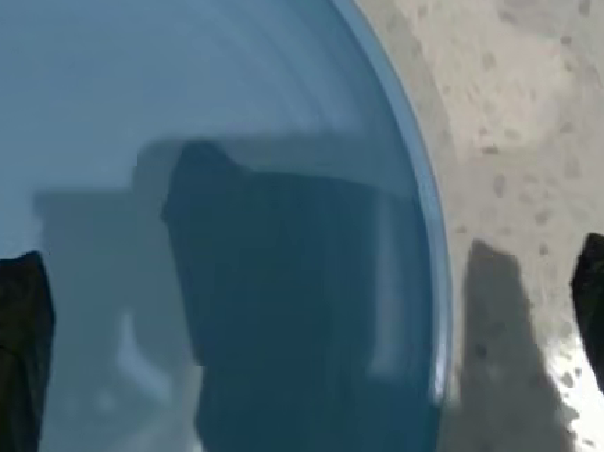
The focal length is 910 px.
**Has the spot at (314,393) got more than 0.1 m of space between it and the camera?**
yes

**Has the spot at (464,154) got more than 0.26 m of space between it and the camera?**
no

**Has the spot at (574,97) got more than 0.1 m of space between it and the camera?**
yes

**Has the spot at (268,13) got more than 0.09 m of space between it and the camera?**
yes

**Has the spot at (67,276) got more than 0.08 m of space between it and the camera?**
yes

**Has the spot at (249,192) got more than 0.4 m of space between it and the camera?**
no

